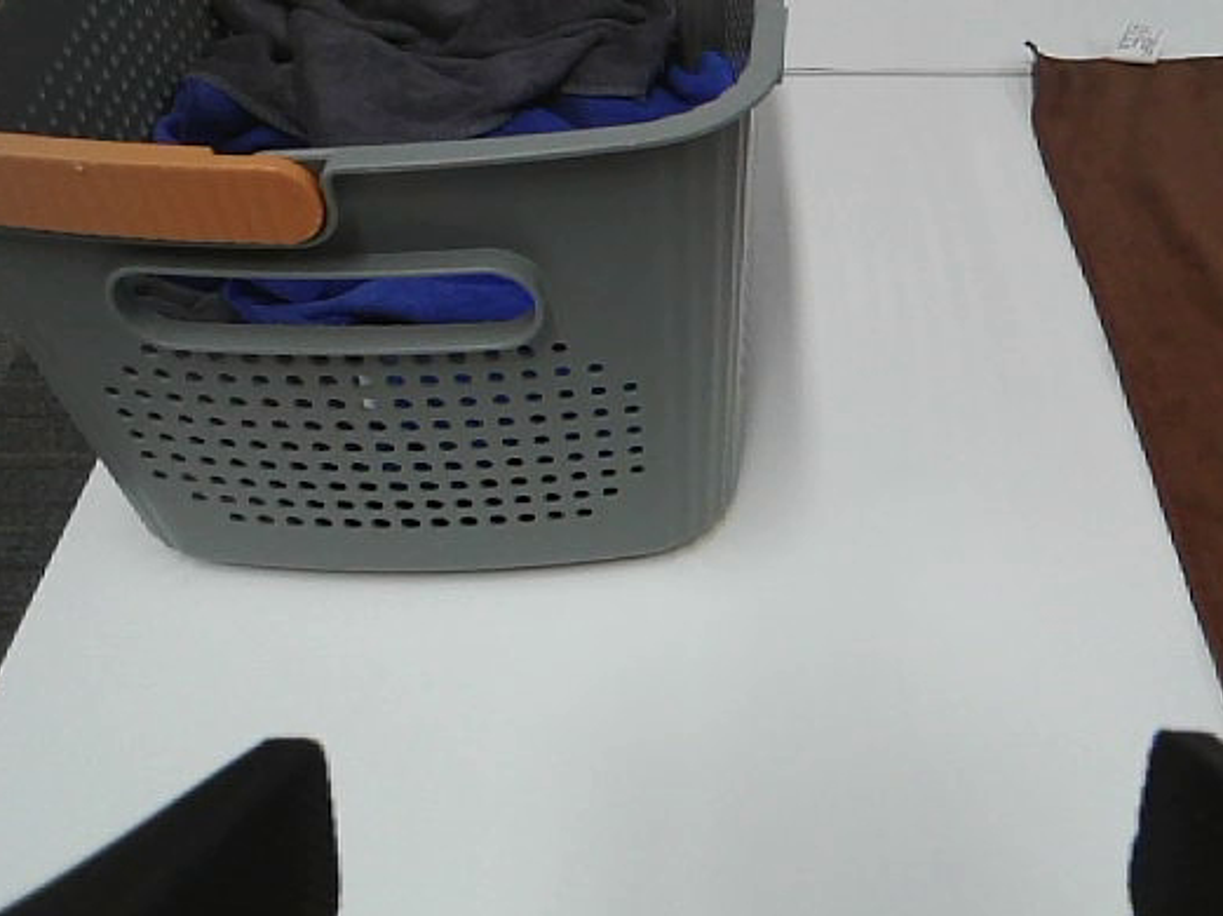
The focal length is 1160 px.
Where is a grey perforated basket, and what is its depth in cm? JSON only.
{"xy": [569, 433], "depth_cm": 38.8}
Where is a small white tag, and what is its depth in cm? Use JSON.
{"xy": [1139, 45], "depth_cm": 71.5}
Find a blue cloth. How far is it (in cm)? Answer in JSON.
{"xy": [205, 116], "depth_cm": 50.1}
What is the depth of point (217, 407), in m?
0.368
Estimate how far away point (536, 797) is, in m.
0.387
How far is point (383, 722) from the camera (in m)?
0.405
